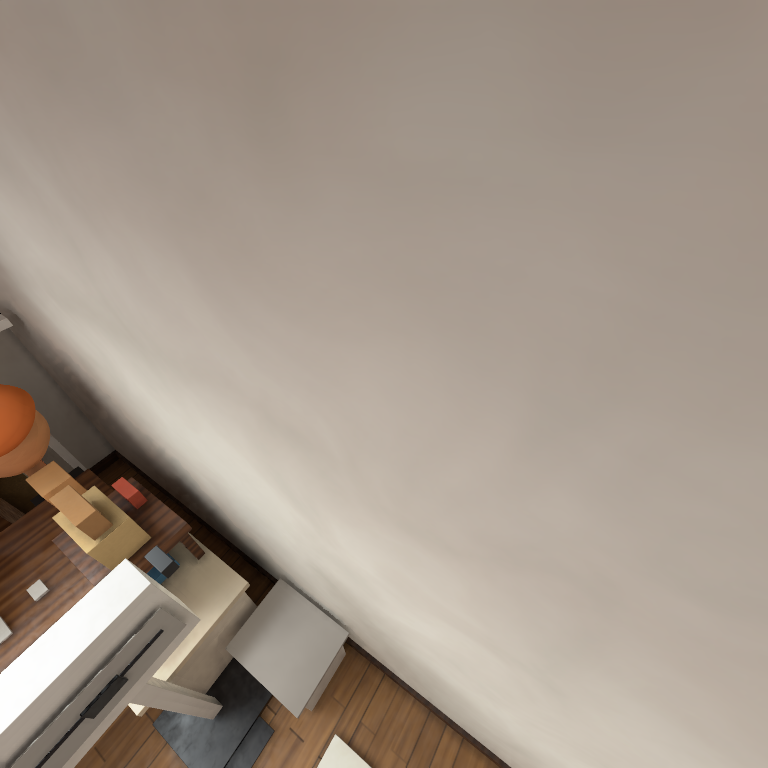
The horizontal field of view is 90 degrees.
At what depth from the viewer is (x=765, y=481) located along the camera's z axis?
0.283 meters

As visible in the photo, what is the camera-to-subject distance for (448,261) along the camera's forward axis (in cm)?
31.7

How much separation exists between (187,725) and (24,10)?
2522mm

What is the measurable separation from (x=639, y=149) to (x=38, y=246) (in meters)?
1.197

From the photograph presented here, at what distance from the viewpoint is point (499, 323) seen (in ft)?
1.072

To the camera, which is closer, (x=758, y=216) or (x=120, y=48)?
(x=758, y=216)

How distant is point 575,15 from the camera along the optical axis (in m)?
0.192

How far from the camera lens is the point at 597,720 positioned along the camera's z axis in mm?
766

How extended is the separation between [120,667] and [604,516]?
1307 mm

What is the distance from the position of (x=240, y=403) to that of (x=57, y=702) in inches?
35.17

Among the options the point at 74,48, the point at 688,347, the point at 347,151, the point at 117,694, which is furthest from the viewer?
the point at 117,694

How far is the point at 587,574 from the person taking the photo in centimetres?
47.9

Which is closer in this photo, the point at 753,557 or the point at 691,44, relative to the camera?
the point at 691,44

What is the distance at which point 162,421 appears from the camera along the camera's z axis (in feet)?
4.339

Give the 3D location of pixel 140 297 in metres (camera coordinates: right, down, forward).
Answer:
(-0.474, -0.168, 0.741)

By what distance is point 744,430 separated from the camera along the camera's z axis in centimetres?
26.9

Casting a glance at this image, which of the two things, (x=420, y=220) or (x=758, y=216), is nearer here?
(x=758, y=216)

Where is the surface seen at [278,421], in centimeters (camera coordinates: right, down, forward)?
(-20.4, 7.3, 73.7)

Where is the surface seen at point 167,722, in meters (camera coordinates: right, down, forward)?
(-1.033, 1.615, 1.817)

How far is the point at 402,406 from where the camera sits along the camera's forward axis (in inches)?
18.88

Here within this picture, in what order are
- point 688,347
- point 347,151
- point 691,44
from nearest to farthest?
point 691,44 → point 688,347 → point 347,151

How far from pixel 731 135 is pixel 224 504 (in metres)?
1.821

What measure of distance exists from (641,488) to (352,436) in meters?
0.383
